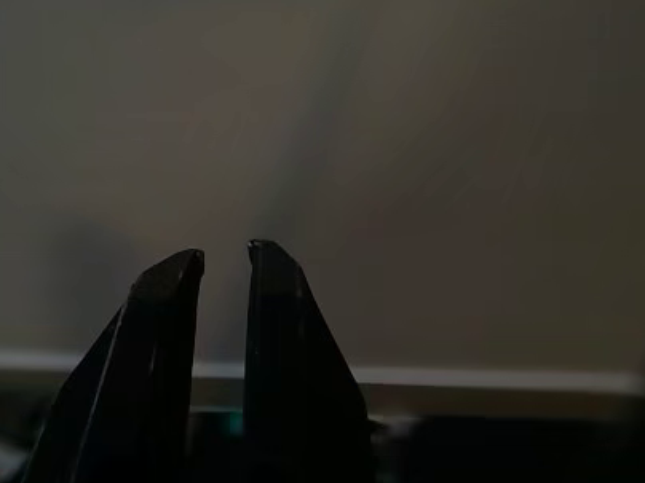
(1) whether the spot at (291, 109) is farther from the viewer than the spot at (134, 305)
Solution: yes
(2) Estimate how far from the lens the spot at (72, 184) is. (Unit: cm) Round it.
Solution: 46 cm
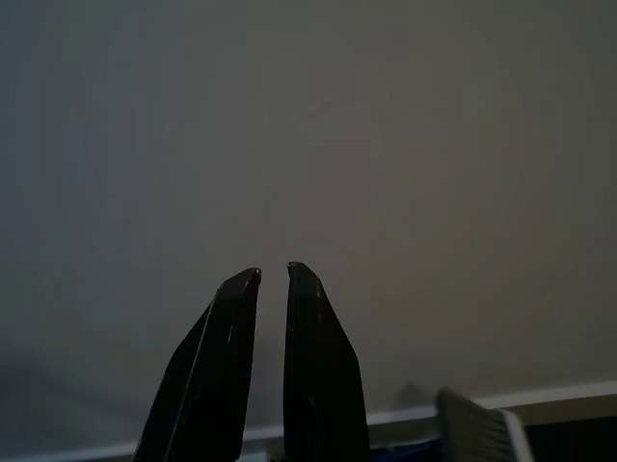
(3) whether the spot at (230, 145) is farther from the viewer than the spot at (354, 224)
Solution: no
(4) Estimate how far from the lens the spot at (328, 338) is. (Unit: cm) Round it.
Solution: 8 cm
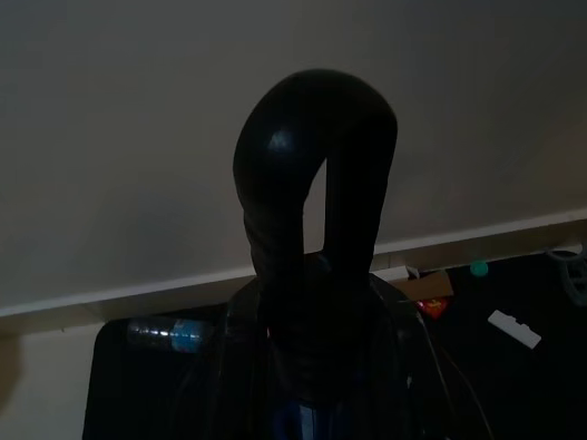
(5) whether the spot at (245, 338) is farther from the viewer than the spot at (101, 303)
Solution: no
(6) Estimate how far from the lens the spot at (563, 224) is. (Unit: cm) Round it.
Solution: 71 cm
